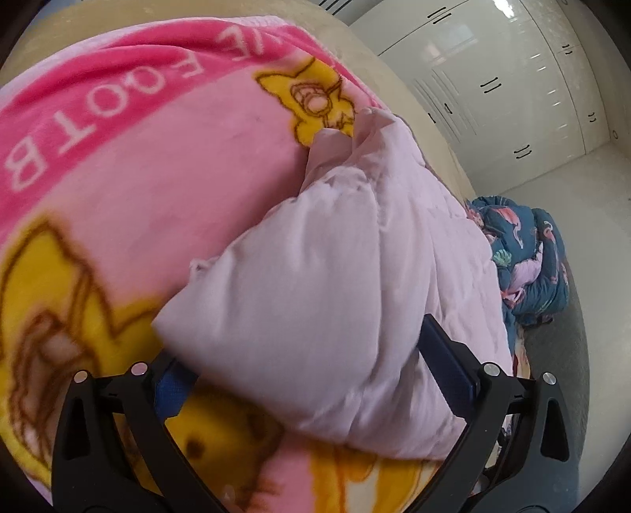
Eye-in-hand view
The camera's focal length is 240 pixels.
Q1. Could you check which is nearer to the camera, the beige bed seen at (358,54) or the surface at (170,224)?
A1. The surface at (170,224) is in front.

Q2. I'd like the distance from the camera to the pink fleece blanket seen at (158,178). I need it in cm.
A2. It's about 12.5 centimetres away.

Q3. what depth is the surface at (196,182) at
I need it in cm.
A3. Roughly 14.4 centimetres.

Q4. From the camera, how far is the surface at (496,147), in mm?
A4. The depth is 1826 millimetres.

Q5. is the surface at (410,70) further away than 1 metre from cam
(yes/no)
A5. Yes.

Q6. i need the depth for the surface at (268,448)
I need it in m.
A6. 0.119 metres, roughly.

